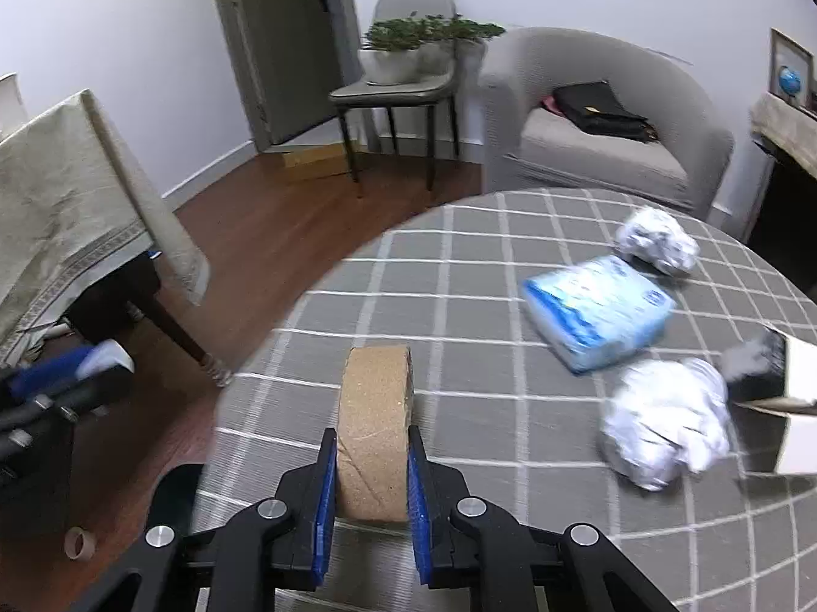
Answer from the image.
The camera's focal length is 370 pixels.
Q1. Does the brown cardboard tape core exceed the width that fits between gripper fingers opened to 8.8 mm? Write 1 for yes and 0 for no.
A1. 1

Q2. To get to the brown cardboard tape core in this view, which way must the blue tissue pack slide, left or right?
A2. left

